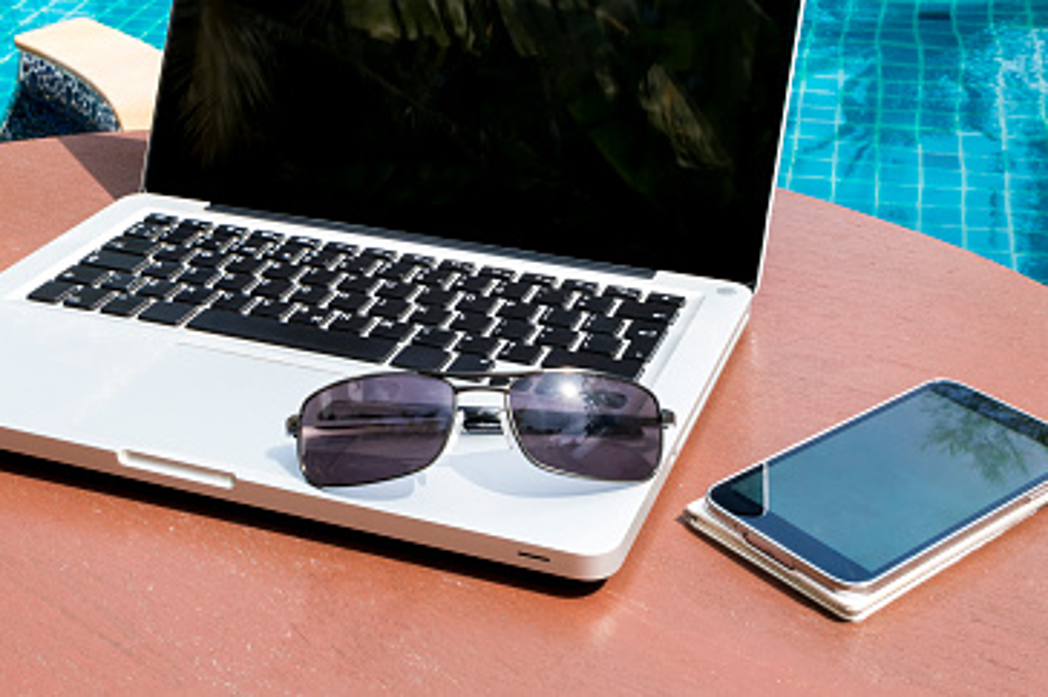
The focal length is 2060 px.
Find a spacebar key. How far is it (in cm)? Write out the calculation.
Pixel: (295, 335)
Endpoints: (191, 321), (393, 349)
Size in pixels = sqrt((393 - 191)^2 + (349 - 321)^2) = 204 px
Real size: about 8.3 cm
Depth = focal length * real size / size in pixels = 2060 * 8.3 / 204 = 83.8 cm
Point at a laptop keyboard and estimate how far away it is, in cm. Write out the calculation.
Pixel: (364, 300)
Endpoints: (35, 289), (663, 335)
Size in pixels = sqrt((663 - 35)^2 + (335 - 289)^2) = 630 px
Real size: about 26.4 cm
Depth = focal length * real size / size in pixels = 2060 * 26.4 / 630 = 86.3 cm
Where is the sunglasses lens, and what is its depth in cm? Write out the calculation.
Pixel: (375, 427)
Endpoints: (300, 450), (453, 404)
Size in pixels = sqrt((453 - 300)^2 + (450 - 404)^2) = 160 px
Real size: about 5.9 cm
Depth = focal length * real size / size in pixels = 2060 * 5.9 / 160 = 76.0 cm
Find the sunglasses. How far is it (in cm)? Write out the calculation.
Pixel: (433, 413)
Endpoints: (289, 427), (672, 421)
Size in pixels = sqrt((672 - 289)^2 + (427 - 421)^2) = 383 px
Real size: about 14.1 cm
Depth = focal length * real size / size in pixels = 2060 * 14.1 / 383 = 75.8 cm
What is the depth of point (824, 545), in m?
0.722
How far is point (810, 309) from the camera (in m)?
0.912
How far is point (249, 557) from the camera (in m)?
0.736
